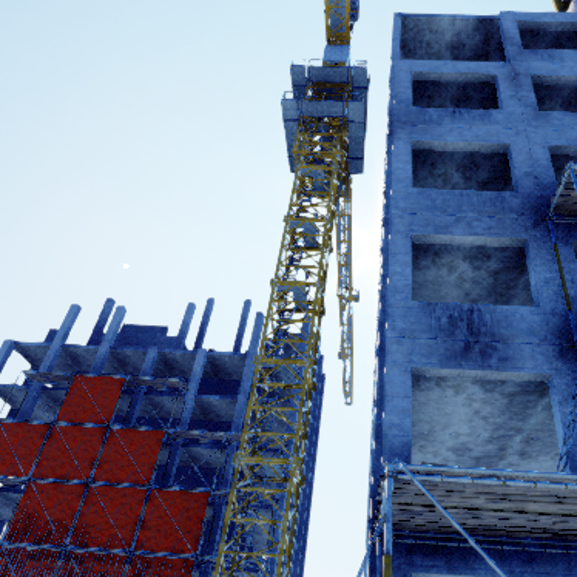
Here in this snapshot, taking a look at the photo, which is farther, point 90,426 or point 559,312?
point 90,426

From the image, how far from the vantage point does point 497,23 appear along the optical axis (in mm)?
20238

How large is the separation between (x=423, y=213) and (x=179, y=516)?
83.6 feet

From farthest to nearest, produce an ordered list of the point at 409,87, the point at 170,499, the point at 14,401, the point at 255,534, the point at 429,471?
the point at 14,401 > the point at 255,534 > the point at 170,499 > the point at 409,87 > the point at 429,471

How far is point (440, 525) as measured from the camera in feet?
23.3

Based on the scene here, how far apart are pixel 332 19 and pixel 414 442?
131ft

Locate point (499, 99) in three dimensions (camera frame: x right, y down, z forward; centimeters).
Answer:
(704, -614, 1655)

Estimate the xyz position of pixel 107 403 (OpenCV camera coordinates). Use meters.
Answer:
(-12.56, 8.36, 36.05)

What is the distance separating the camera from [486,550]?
7376 millimetres

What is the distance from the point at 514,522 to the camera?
6613mm

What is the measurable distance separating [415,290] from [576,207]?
4869 mm

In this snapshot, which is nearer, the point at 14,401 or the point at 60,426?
the point at 60,426

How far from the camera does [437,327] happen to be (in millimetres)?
10504

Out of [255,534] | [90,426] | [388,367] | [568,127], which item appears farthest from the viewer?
[255,534]

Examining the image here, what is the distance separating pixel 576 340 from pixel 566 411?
5.02ft

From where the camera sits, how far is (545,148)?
14282 millimetres

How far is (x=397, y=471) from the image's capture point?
5578 millimetres

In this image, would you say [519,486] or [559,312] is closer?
[519,486]

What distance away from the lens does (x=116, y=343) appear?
47403 millimetres

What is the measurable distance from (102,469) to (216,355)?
39.2 ft

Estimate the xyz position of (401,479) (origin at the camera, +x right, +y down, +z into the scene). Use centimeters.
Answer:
(142, 239, 576)

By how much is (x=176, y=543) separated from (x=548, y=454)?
77.6 feet

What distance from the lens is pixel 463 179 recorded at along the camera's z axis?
16.3 m
